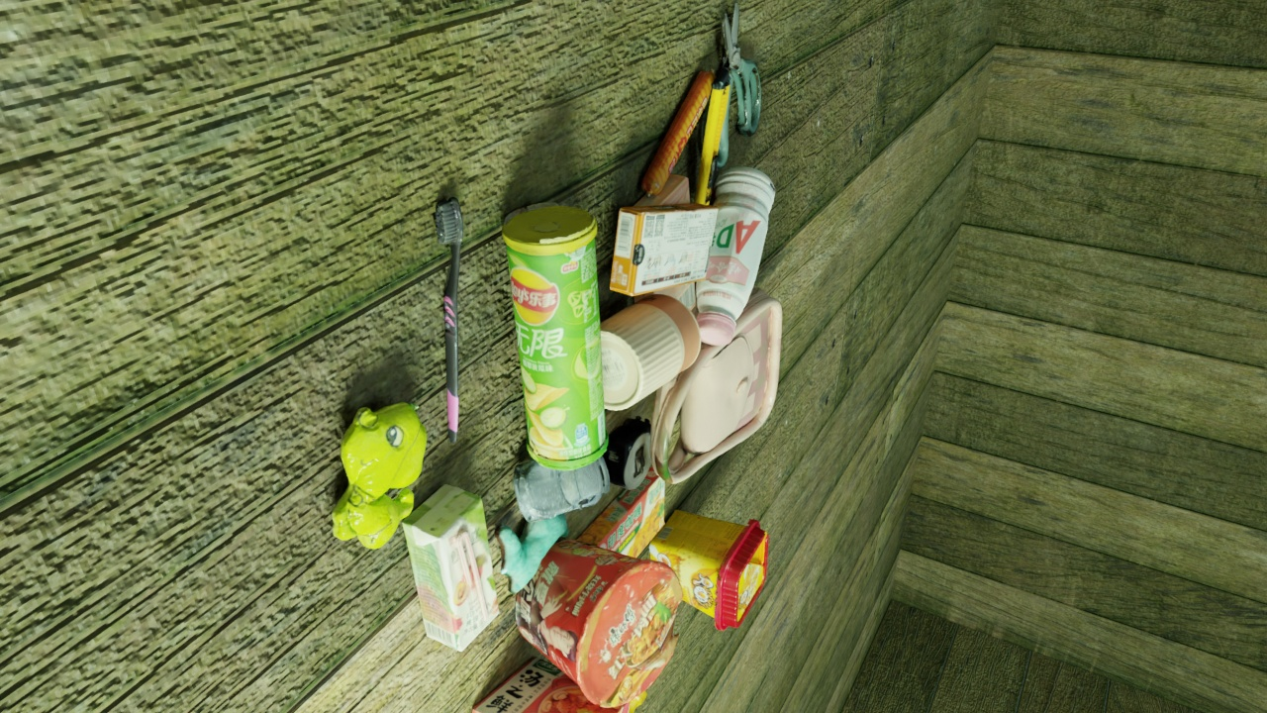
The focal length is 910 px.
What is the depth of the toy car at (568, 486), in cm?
81.9
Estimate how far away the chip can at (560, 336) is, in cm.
73.4
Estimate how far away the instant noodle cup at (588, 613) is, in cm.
85.2
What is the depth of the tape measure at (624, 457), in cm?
95.2
